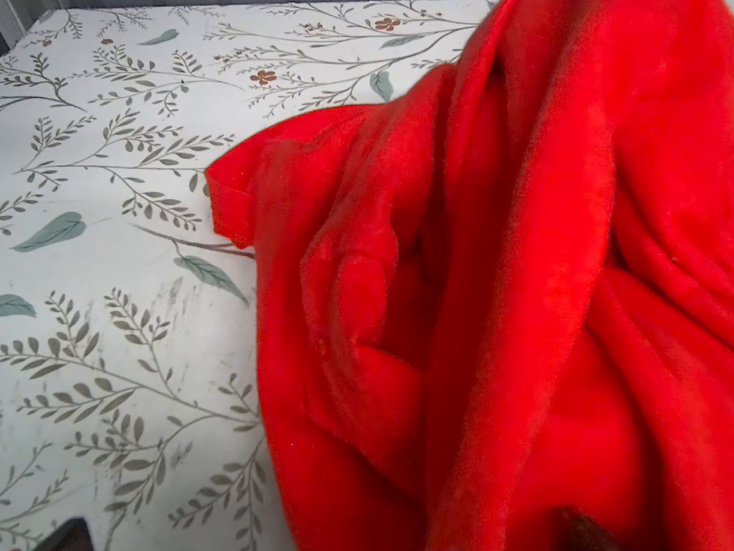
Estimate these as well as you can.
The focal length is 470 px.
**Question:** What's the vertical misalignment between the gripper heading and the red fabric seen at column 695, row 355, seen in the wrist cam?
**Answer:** Up by 2.7 centimeters

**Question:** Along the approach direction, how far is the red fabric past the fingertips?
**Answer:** About 2.2 centimeters

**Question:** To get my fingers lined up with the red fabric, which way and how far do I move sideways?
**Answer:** Right by 8.2 centimeters

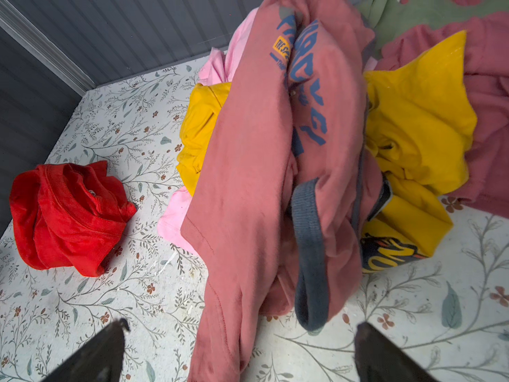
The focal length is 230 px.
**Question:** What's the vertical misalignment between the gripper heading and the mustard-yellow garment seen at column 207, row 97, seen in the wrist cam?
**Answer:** Up by 6.4 centimeters

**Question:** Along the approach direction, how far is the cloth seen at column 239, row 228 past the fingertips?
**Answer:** About 11.5 centimeters

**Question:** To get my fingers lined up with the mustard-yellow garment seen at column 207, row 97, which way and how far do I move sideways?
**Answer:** Left by 4.1 centimeters

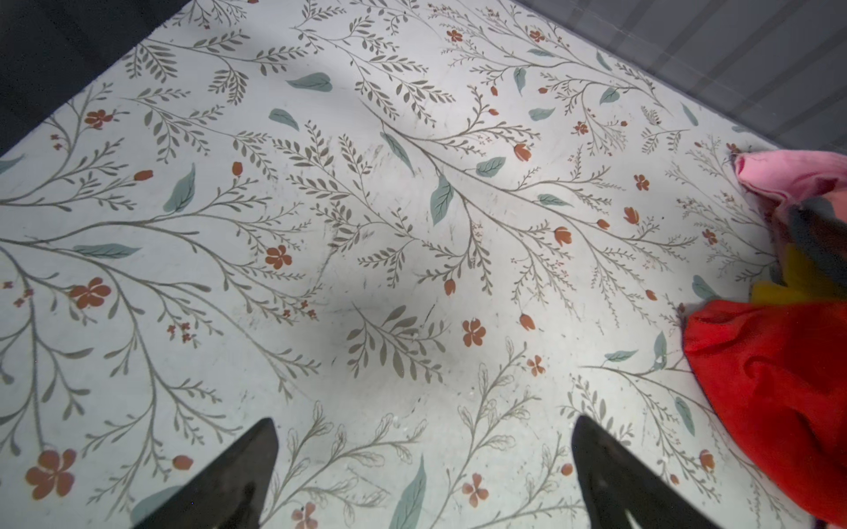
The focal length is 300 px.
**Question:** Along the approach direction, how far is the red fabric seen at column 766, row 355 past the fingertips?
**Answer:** About 9.3 centimeters

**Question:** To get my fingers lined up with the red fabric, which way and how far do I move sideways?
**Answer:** Right by 24.0 centimeters

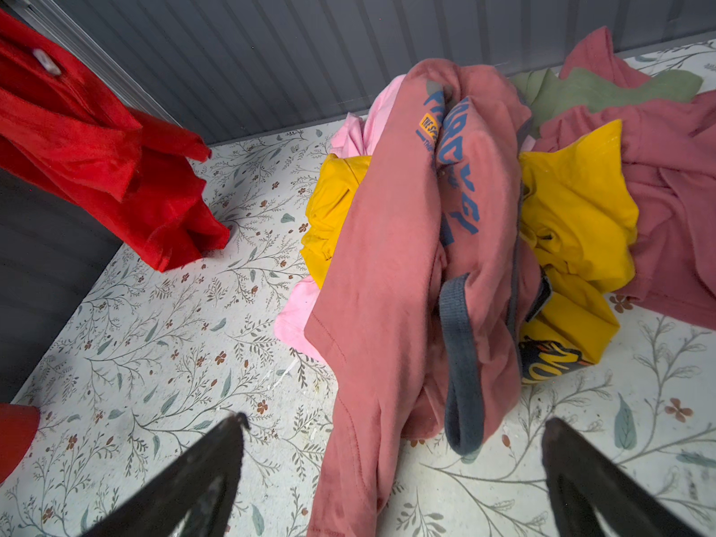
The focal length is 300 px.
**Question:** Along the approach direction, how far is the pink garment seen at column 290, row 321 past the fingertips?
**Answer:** About 23.9 centimeters

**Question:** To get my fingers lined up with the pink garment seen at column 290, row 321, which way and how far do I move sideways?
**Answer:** Left by 12.2 centimeters

